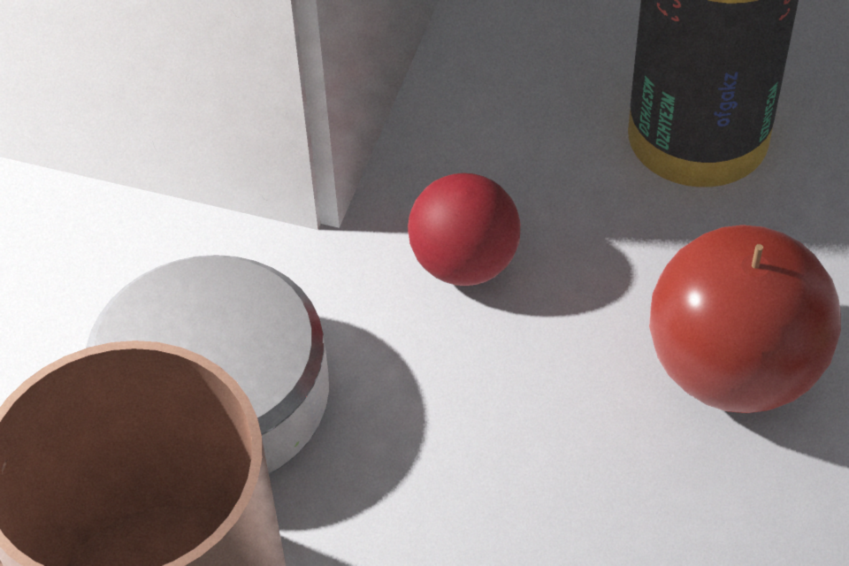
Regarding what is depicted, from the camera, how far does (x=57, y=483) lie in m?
0.559

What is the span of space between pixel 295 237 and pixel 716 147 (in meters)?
0.169

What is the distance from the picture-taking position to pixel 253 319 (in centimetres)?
61.2

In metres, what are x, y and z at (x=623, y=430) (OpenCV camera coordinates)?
(0.072, 0.053, 0.621)

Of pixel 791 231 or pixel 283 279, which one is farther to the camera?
pixel 791 231

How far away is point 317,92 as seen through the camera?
24.47 inches

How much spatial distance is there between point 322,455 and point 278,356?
0.042 metres

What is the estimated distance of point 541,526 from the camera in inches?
23.56

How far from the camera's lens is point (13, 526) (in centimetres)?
53.3

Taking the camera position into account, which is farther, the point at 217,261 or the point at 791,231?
the point at 791,231

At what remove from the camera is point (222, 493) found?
1.924 ft

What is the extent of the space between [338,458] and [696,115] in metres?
0.190

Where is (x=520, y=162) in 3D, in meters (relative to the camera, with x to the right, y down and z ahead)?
(0.039, -0.049, 0.700)

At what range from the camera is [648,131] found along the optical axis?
0.681 meters

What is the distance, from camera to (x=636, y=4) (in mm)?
754

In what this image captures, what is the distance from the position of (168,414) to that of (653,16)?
0.768ft

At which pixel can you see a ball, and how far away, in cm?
(464, 229), 63.1 cm

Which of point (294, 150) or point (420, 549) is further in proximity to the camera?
point (294, 150)
